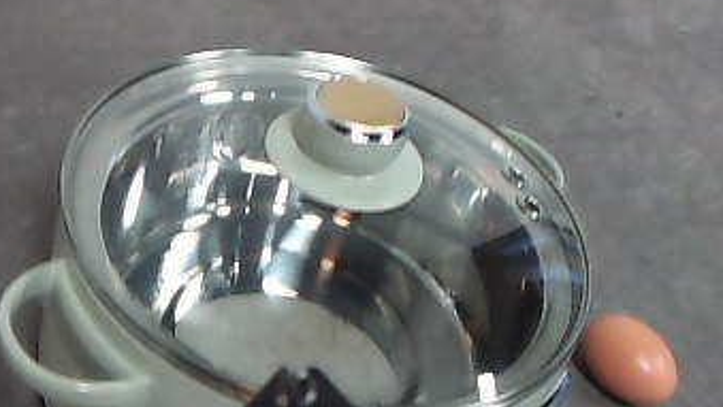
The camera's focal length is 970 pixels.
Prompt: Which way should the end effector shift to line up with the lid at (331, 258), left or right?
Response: Should be right.

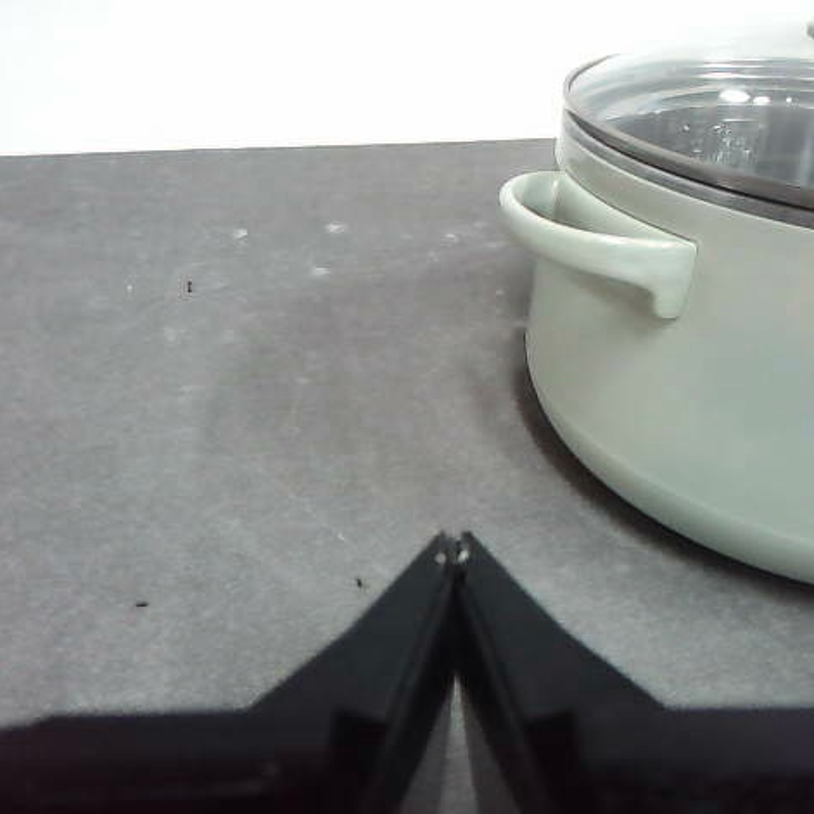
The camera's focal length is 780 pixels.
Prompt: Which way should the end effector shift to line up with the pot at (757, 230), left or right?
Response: Should be right.

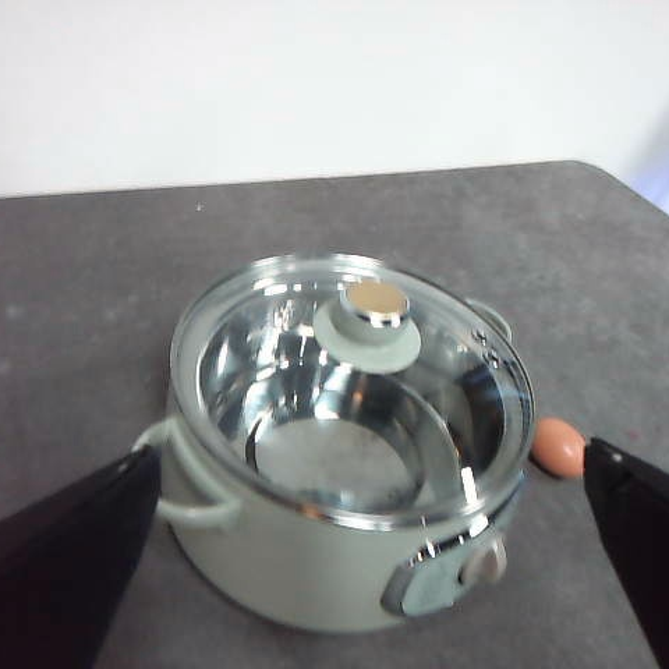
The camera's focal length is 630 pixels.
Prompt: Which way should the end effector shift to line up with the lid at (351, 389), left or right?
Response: Should be left.

